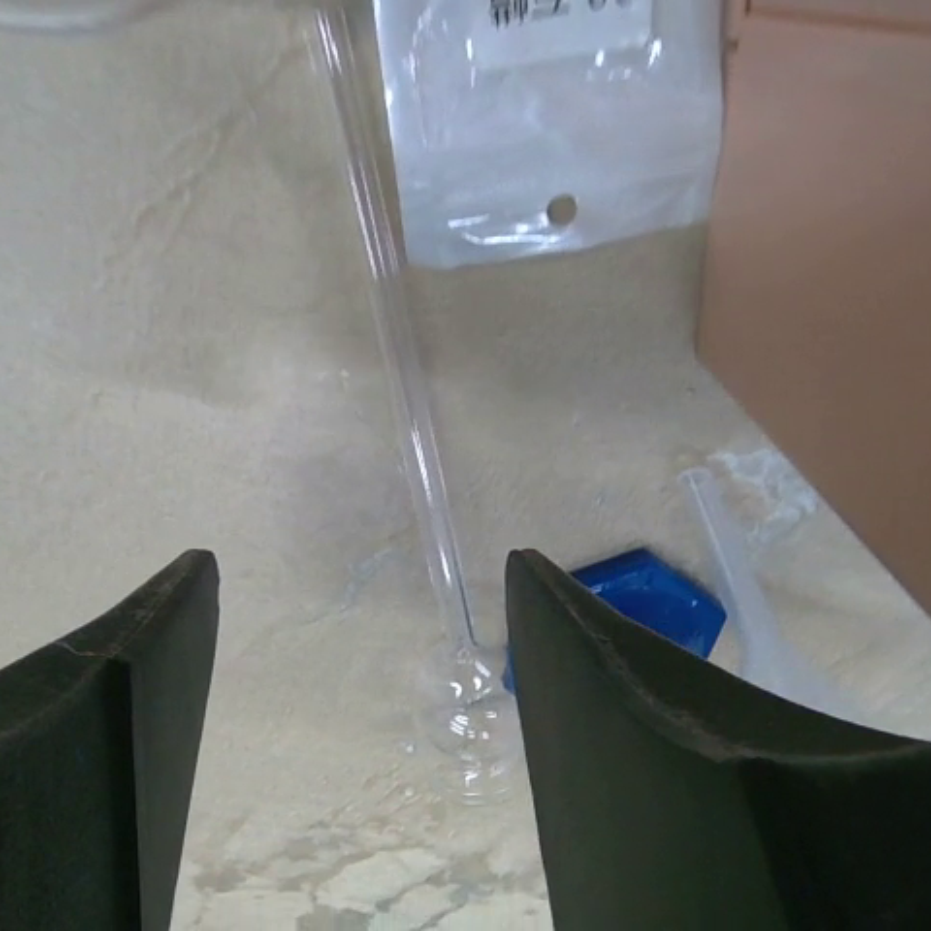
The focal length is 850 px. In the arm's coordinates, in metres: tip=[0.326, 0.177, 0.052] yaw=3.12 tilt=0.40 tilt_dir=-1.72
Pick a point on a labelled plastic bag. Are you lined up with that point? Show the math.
Labelled plastic bag: at (551, 96)
Going straight down, the gripper lands at: (352, 456)
Error right in the image ~ 0.035 m
Error up in the image ~ 0.074 m
Image right, in the arm's axes = (cos(yaw), sin(yaw)) = (cos(3.12), sin(3.12)) = (-1.000, 0.022)
Image up, in the arm's axes = (-sin(yaw), cos(yaw)) = (-0.022, -1.000)
Move = error right * image right + error up * image up = 0.035 * (-1.000, 0.022) + 0.074 * (-0.022, -1.000) = (-0.037, -0.073) m
Goal = tip + move = (0.326, 0.177) + (-0.037, -0.073) = (0.289, 0.104) m
Length of the move = sqrt((-0.037)**2 + (-0.073)**2) = 0.082 m
Lined up (within 0.02 m)? 0.082 >= 0.02, so no
